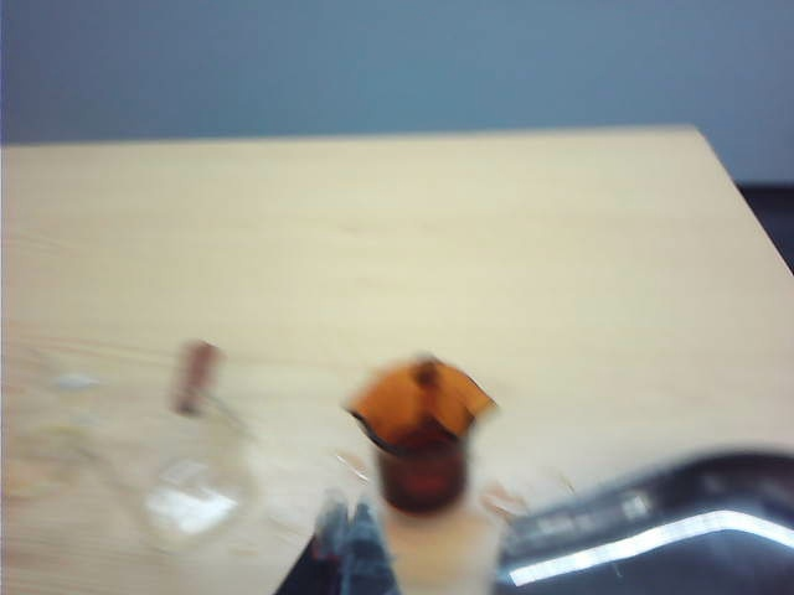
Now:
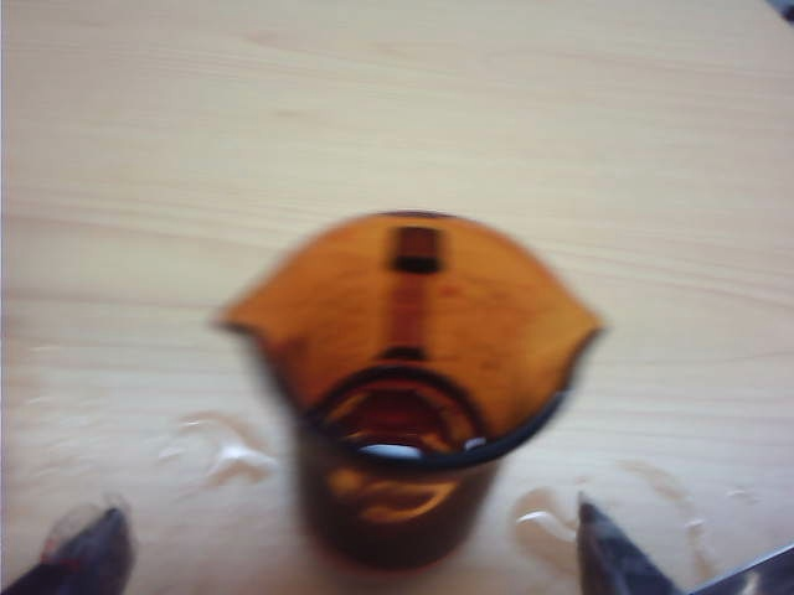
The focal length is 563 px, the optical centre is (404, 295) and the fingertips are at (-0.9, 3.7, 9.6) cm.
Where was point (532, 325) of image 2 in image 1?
[467, 401]
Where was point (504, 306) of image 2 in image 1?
[457, 395]
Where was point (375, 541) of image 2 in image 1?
[414, 501]
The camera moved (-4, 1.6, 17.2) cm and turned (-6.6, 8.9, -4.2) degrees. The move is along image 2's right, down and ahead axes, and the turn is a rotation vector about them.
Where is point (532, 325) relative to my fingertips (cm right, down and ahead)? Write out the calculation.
Match in image 1: (467, 401)
Lens distortion: small
Without the rotation = (467, 401) rotated by (6.6, -8.9, 4.2) degrees = (374, 336)
Shift in x = 374 - 532 = -158 px
Pixels from centre = 374 - 404 = -30 px
Depth = (focal length * move right - pixels from centre * move ahead) / shift = (563 * (-4) - (-30) * 17.2) / (-158) = (-2252 - (-516)) / (-158) = -1736 / (-158) = 11.0 cm
Right of the camera = (x - centre x) * depth / focal length = (532 - 404) * 11.0 / 563 = 2.5 cm
Down from the camera = (y - centre y) * depth / focal length = (325 - 295) * 11.0 / 563 = 0.6 cm
From the fingertips = (right, down, depth) - fingertips = (2.5, 0.6, 11.0) - (-0.9, 3.7, 9.6) = (3.4, -3.1, 1.4) cm
Between the fingers? no
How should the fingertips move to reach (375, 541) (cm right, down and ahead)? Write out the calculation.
Match in image 1: (414, 501)
Lens distortion: small
Without the rotation = (414, 501) rotated by (6.6, -8.9, 4.2) degrees = (315, 429)
Shift in y = 429 - 541 = -112 px
Pixels from centre = 429 - 295 = 134 px
Depth = (focal length * move down - pixels from centre * move ahead) / shift = (563 * 1.6 - 134 * 17.2) / (-112) = (900.8 - 2304.8) / (-112) = -1404 / (-112) = 12.5 cm
Right of the camera = (x - centre x) * depth / focal length = (375 - 404) * 12.5 / 563 = -0.6 cm
Down from the camera = (y - centre y) * depth / focal length = (541 - 295) * 12.5 / 563 = 5.5 cm
From the fingertips = (right, down, depth) - fingertips = (-0.6, 5.5, 12.5) - (-0.9, 3.7, 9.6) = (0.3, 1.8, 2.9) cm
Between the fingers? no
